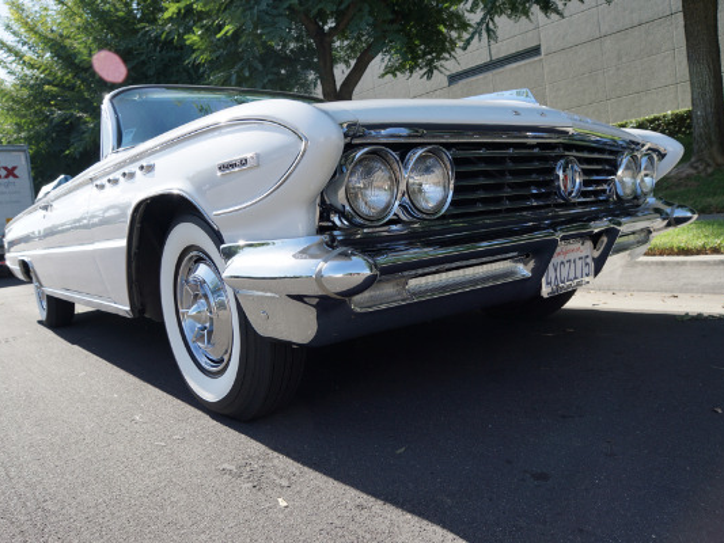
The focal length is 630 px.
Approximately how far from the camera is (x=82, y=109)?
50.6 feet

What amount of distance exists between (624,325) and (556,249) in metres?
1.52

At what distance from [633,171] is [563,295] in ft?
3.01

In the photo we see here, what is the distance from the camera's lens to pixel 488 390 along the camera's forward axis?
9.44ft

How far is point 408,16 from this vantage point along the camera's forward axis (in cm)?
1025

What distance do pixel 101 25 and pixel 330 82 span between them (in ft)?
20.7

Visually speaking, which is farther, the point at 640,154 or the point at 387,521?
the point at 640,154

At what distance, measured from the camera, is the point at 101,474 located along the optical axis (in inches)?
94.1

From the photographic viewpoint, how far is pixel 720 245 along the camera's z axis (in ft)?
15.9

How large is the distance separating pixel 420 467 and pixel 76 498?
4.00 ft

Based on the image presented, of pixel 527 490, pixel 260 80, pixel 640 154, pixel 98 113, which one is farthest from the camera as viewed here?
pixel 98 113

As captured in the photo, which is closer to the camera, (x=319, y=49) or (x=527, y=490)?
(x=527, y=490)

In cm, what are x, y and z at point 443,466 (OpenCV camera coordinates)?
(28, 68, 219)

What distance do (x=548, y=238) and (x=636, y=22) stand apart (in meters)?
13.6

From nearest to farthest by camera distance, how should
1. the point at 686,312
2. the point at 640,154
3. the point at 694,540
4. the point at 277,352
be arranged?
the point at 694,540 → the point at 277,352 → the point at 640,154 → the point at 686,312

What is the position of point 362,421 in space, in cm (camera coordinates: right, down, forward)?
(0, 64, 265)

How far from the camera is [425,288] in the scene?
2.26 metres

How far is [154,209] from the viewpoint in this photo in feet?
9.89

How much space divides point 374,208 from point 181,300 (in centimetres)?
124

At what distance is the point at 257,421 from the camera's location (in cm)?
275

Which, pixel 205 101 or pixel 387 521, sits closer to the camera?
pixel 387 521

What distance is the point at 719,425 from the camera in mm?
2354

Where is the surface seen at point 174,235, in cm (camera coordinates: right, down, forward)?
(-86, -16, 285)
